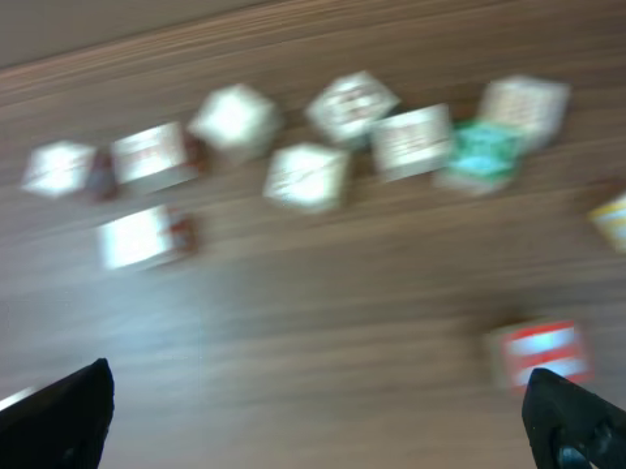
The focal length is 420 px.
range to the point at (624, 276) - 23.5 centimeters
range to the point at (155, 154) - 26.8 centimeters
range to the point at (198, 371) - 27.1 centimeters
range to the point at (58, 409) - 7.6 centimeters
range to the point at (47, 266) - 30.3 centimeters
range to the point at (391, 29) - 28.5 centimeters
